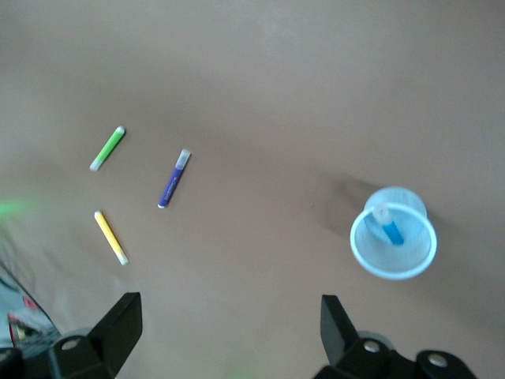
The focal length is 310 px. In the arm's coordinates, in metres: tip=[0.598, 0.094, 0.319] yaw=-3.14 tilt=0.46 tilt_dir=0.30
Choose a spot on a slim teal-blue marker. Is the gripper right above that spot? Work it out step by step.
Slim teal-blue marker: at (388, 227)
Spot straight below the gripper: (338, 181)
Offset right in the image: about 0.073 m
Offset up in the image: about -0.031 m
Image right, in the arm's axes = (cos(yaw), sin(yaw)) = (cos(-3.14), sin(-3.14)) = (-1.000, -0.002)
Image up, in the arm's axes = (-sin(yaw), cos(yaw)) = (0.002, -1.000)
Move = offset right * image right + offset up * image up = 0.073 * (-1.000, -0.002) + (-0.031) * (0.002, -1.000) = (-0.073, 0.031) m
New position = tip + move = (0.598, 0.094) + (-0.073, 0.031) = (0.525, 0.125) m
Length of the move = sqrt((-0.073)^2 + 0.031^2) = 0.079 m
Lined up (within 0.02 m)? 0.079 >= 0.02, so no
